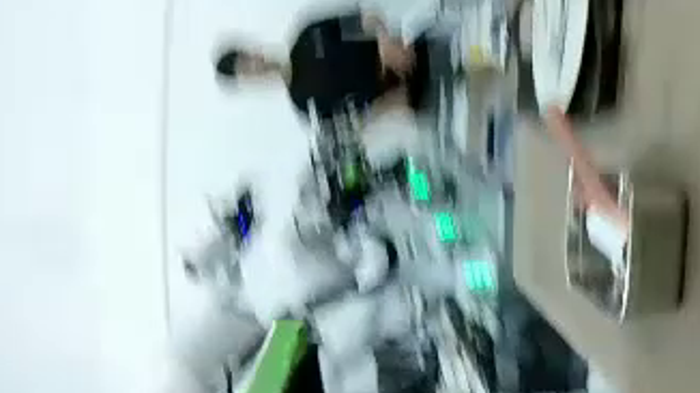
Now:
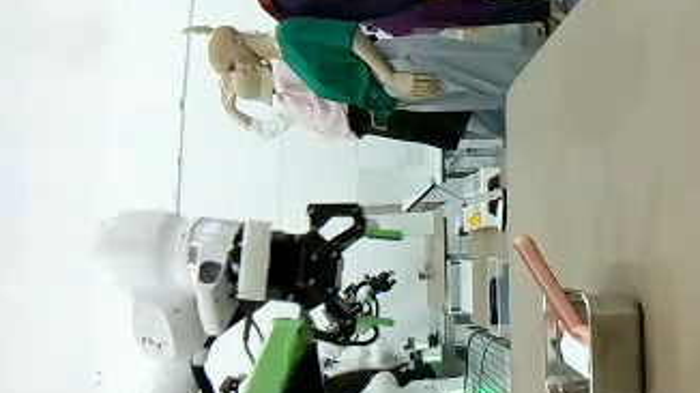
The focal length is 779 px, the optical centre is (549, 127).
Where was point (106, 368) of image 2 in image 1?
[90, 191]
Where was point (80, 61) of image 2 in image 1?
out of view
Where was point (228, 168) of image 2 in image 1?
out of view
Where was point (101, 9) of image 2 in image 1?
out of view
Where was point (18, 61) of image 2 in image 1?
out of view
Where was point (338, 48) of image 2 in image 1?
out of view
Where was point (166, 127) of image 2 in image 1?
out of view
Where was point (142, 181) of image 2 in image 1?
out of view
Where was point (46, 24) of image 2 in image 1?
out of view
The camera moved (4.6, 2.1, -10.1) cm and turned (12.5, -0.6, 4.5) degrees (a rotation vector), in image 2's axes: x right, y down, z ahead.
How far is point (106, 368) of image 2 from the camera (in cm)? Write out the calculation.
Match in image 1: (90, 191)
Lens distortion: too large to triangulate
Depth ≈ 421.9 cm
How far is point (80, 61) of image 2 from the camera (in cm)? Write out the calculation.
Match in image 1: out of view, so can't triangulate
Depth ≈ 448.6 cm
